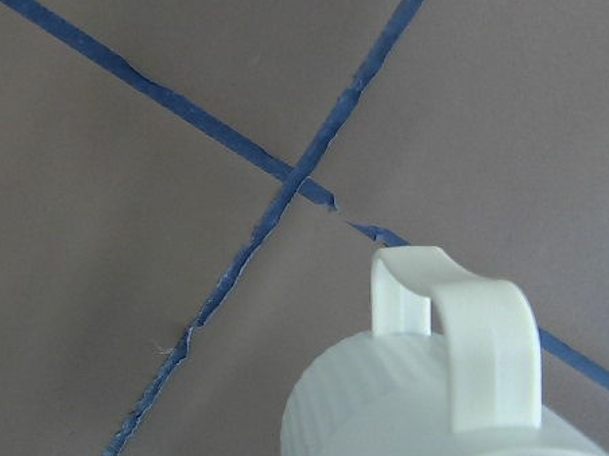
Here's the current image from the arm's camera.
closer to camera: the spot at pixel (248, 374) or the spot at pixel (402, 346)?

The spot at pixel (402, 346).

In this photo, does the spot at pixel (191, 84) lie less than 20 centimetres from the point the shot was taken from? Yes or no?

No.

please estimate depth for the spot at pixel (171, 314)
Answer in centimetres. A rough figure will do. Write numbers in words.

Thirty-six centimetres.

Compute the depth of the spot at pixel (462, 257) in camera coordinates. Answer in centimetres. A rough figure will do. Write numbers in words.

Thirty-eight centimetres.

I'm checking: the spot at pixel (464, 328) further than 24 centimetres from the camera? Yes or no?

No.

